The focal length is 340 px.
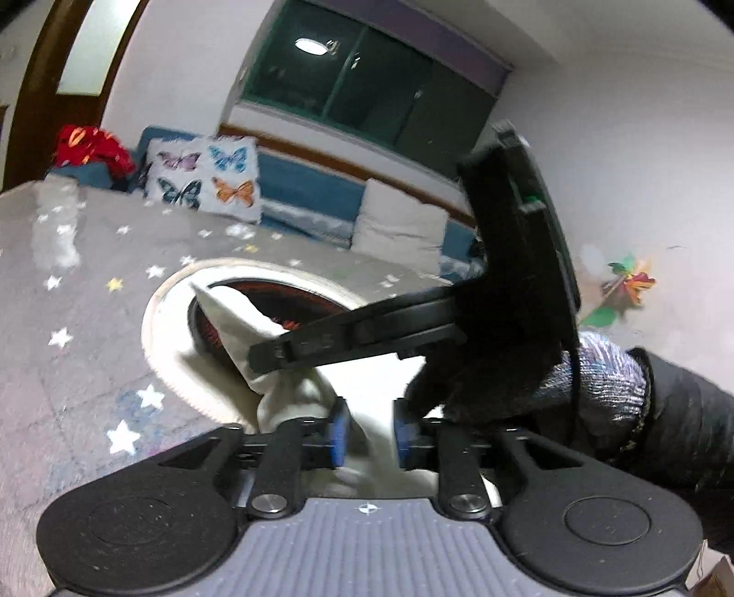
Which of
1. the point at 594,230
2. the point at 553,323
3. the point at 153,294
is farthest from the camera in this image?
the point at 594,230

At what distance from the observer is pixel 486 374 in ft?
0.462

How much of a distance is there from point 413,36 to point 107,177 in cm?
249.4

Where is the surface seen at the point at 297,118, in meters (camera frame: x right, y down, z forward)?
(-0.537, -1.508, 2.160)

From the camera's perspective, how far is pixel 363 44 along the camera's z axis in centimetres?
205.4

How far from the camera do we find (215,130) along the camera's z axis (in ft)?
5.296

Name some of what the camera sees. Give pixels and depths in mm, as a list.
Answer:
- garment [230, 312]: 203 mm

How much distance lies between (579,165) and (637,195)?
0.518 meters

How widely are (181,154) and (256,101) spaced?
1152mm

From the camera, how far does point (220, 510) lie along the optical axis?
0.054m

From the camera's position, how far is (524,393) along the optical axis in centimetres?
13.2

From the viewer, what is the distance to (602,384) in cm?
13.4

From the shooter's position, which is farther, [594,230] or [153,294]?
[594,230]

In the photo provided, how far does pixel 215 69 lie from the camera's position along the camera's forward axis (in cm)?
139.1

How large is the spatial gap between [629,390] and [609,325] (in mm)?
1757

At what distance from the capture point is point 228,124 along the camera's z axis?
75.47 inches

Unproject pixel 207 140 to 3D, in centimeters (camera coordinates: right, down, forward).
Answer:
(-82.5, -92.5, 141.7)

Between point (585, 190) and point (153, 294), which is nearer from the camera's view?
point (153, 294)
